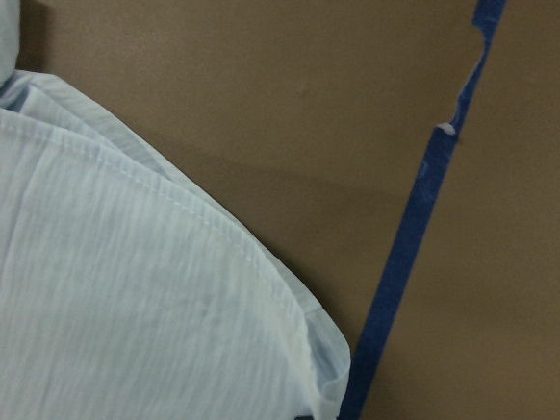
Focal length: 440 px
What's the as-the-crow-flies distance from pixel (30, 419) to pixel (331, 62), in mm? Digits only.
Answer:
193
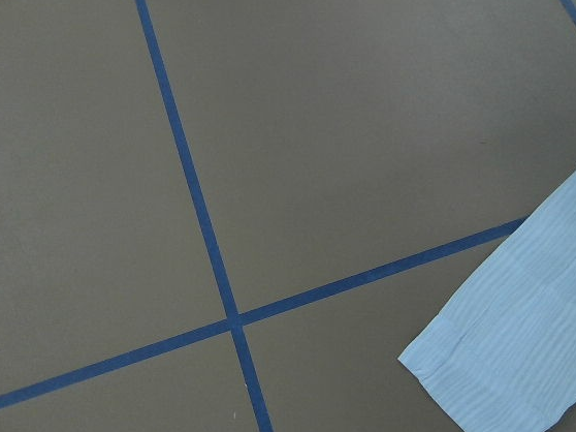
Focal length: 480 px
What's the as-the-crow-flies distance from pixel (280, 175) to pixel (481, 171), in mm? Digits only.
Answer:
177
